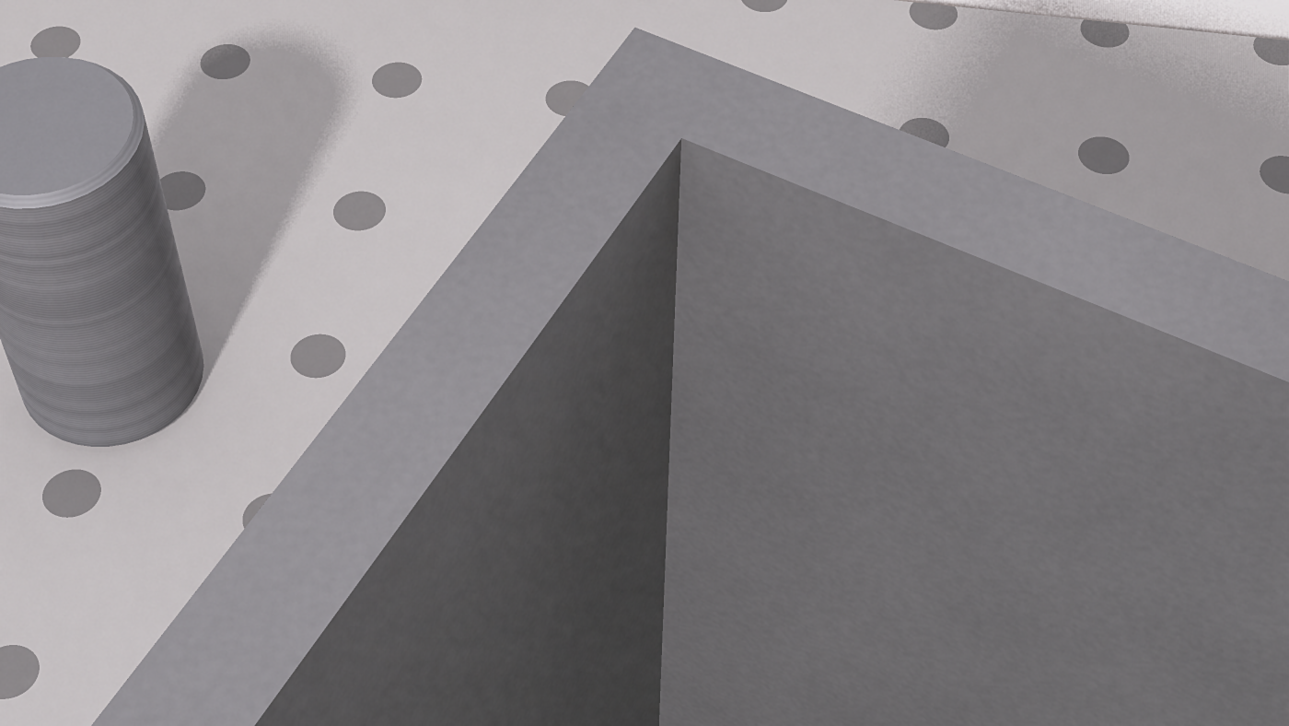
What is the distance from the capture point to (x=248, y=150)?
1.306 feet

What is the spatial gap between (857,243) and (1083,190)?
0.784ft

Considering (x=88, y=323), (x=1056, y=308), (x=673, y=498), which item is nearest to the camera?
(x=1056, y=308)

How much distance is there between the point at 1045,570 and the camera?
0.18 metres

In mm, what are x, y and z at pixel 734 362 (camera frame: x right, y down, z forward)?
(8, 0, 185)

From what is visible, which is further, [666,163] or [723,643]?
[723,643]

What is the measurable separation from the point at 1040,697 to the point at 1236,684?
22 mm

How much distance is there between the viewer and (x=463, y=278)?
0.16 meters

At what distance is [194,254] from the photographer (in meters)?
0.38

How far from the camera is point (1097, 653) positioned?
7.46 inches

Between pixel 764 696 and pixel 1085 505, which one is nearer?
pixel 1085 505

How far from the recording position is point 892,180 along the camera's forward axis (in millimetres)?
164

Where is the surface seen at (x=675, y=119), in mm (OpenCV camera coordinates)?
(2, -19, 168)

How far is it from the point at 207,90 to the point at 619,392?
24.8 centimetres

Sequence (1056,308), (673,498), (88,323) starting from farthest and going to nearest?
(88,323) > (673,498) > (1056,308)

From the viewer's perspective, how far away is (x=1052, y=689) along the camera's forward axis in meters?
0.20

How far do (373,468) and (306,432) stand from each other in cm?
21.5

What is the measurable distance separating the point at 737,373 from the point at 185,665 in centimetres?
6.3

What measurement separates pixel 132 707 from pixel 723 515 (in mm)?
78

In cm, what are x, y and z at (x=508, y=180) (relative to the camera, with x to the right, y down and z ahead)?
(-2.5, -3.3, 39.4)

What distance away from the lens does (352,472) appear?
0.484 feet

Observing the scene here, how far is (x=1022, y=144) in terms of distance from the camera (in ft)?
1.32
